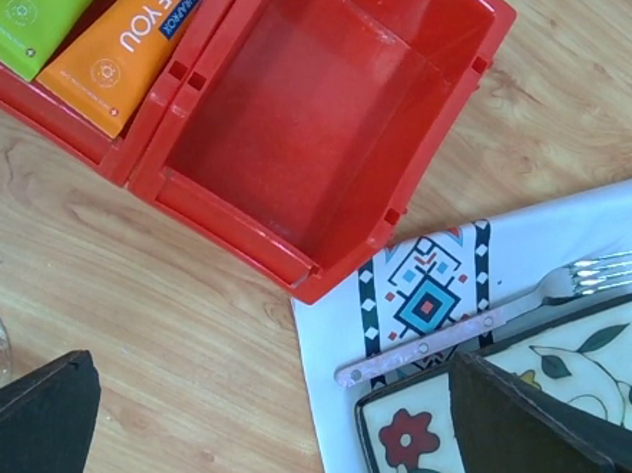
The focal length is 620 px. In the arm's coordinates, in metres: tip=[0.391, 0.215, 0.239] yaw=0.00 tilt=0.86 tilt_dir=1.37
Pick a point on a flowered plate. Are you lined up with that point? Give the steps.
Flowered plate: at (588, 357)
Where the gripper would land if lowered straight down: (188, 308)
Offset right in the picture ~ 0.258 m
Offset up in the picture ~ -0.036 m
Picture right, in the arm's axes = (cos(yaw), sin(yaw)) = (cos(0.00), sin(0.00)) = (1.000, 0.000)
Picture up, in the arm's axes = (-sin(yaw), cos(yaw)) = (0.000, 1.000)
Move = offset right * picture right + offset up * picture up = 0.258 * (1.000, 0.000) + (-0.036) * (0.000, 1.000) = (0.258, -0.036) m
Goal = tip + move = (0.391, 0.215) + (0.258, -0.036) = (0.649, 0.179) m
Distance to move = sqrt(0.258**2 + (-0.036)**2) = 0.260 m
Lined up (within 0.02 m)? 0.260 >= 0.02, so no
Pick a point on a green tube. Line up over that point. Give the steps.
Green tube: at (17, 16)
Where the gripper would land if lowered straight down: (188, 308)
Offset right in the picture ~ -0.083 m
Offset up in the picture ~ 0.145 m
Picture right, in the arm's axes = (cos(yaw), sin(yaw)) = (cos(0.00), sin(0.00)) = (1.000, 0.000)
Picture up, in the arm's axes = (-sin(yaw), cos(yaw)) = (0.000, 1.000)
Move = offset right * picture right + offset up * picture up = -0.083 * (1.000, 0.000) + 0.145 * (0.000, 1.000) = (-0.083, 0.145) m
Goal = tip + move = (0.391, 0.215) + (-0.083, 0.145) = (0.308, 0.360) m
Distance to move = sqrt((-0.083)**2 + 0.145**2) = 0.167 m
Lined up already (within 0.02 m)? 0.167 >= 0.02, so no
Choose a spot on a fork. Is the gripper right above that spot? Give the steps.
Fork: at (588, 275)
Where the gripper would land if lowered straight down: (188, 308)
Offset right in the picture ~ 0.261 m
Offset up in the picture ~ 0.017 m
Picture right, in the arm's axes = (cos(yaw), sin(yaw)) = (cos(0.00), sin(0.00)) = (1.000, 0.000)
Picture up, in the arm's axes = (-sin(yaw), cos(yaw)) = (0.000, 1.000)
Move = offset right * picture right + offset up * picture up = 0.261 * (1.000, 0.000) + 0.017 * (0.000, 1.000) = (0.261, 0.017) m
Goal = tip + move = (0.391, 0.215) + (0.261, 0.017) = (0.652, 0.232) m
Distance to move = sqrt(0.261**2 + 0.017**2) = 0.262 m
Lined up (within 0.02 m)? 0.262 >= 0.02, so no
